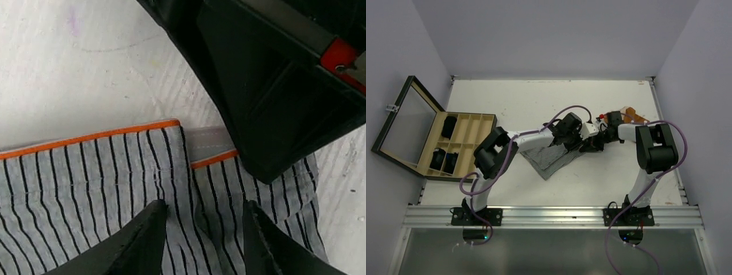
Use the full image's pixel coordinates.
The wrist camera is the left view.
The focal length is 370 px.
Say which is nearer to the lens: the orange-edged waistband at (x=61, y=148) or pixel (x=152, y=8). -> pixel (x=152, y=8)
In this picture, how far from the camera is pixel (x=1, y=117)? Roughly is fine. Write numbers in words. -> seven inches
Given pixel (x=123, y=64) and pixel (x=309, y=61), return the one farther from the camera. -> pixel (x=123, y=64)
